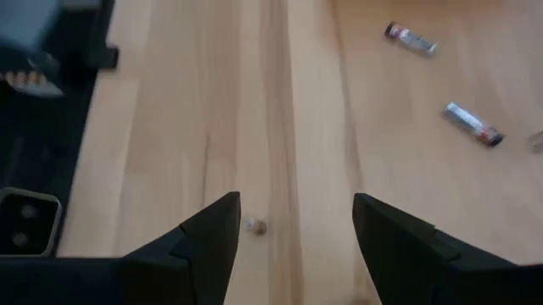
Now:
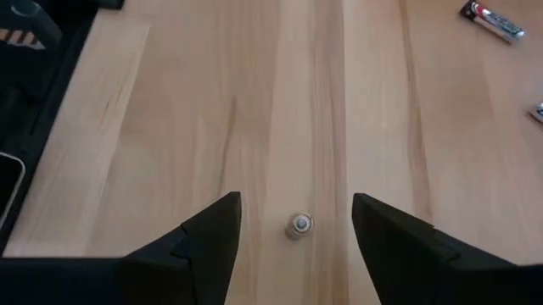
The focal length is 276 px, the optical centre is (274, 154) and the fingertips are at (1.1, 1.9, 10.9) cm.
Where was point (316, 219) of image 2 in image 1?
[275, 222]
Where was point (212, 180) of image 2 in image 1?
[196, 199]
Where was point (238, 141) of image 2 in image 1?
[214, 168]
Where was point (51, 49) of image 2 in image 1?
[66, 97]
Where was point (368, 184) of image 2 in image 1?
[315, 187]
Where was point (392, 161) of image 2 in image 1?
[333, 167]
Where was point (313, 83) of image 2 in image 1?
[268, 113]
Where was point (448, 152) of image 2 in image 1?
[378, 154]
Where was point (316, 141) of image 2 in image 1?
[272, 159]
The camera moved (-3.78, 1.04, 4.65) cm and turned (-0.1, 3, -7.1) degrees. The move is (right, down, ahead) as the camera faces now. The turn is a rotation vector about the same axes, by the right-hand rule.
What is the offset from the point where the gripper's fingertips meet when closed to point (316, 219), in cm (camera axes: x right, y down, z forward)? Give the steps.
Same point in image 1: (275, 222)
Lens distortion: small
Without the rotation = (275, 222) rotated by (0.1, -3, 7.1) degrees = (252, 220)
Shift in x = 252 - 316 = -64 px
Pixels from centre = 252 - 274 = -22 px
Depth = (focal length * move right - pixels from centre * move ahead) / shift = (276 * (-3.78) - (-22) * 4.65) / (-64) = (-1043.28 - (-102.3)) / (-64) = -940.98 / (-64) = 14.7 cm
Right of the camera = (x - centre x) * depth / focal length = (316 - 274) * 14.7 / 276 = 2.2 cm
Down from the camera = (y - centre y) * depth / focal length = (219 - 154) * 14.7 / 276 = 3.5 cm
From the fingertips = (right, down, depth) - fingertips = (2.2, 3.5, 14.7) - (1.1, 1.9, 10.9) = (1.1, 1.6, 3.8) cm
Between the fingers? no
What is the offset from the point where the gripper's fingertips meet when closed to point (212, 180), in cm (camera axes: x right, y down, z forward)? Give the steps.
Same point in image 1: (196, 199)
Lens distortion: small
Without the rotation = (196, 199) rotated by (0.1, -3, 7.1) degrees = (175, 188)
Shift in x = 175 - 212 = -37 px
Pixels from centre = 175 - 274 = -99 px
Depth = (focal length * move right - pixels from centre * move ahead) / shift = (276 * (-3.78) - (-99) * 4.65) / (-37) = (-1043.28 - (-460.35)) / (-37) = -582.93 / (-37) = 15.8 cm
Right of the camera = (x - centre x) * depth / focal length = (212 - 274) * 15.8 / 276 = -3.5 cm
Down from the camera = (y - centre y) * depth / focal length = (180 - 154) * 15.8 / 276 = 1.5 cm
From the fingertips = (right, down, depth) - fingertips = (-3.5, 1.5, 15.8) - (1.1, 1.9, 10.9) = (-4.6, -0.4, 4.9) cm
Between the fingers? no
